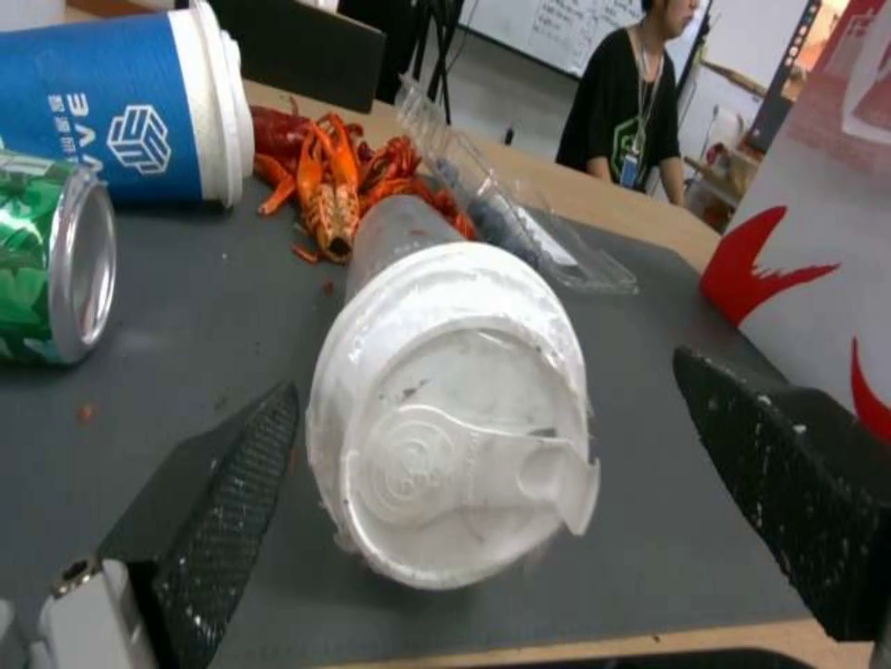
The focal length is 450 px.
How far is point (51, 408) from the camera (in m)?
0.155
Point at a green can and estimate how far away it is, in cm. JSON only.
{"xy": [57, 215], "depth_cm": 14.3}
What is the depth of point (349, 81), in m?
0.558
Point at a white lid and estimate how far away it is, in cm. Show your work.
Pixel: (450, 400)
Edges: (311, 463), (583, 369)
Span in pixels = √((583 − 311)² + (463 − 369)²) = 288 px
True span ≈ 8.0 cm
Depth = focal length × true span ÷ span in pixels = 450 × 8.0 ÷ 288 = 12.5 cm
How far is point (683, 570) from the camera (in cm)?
19.8
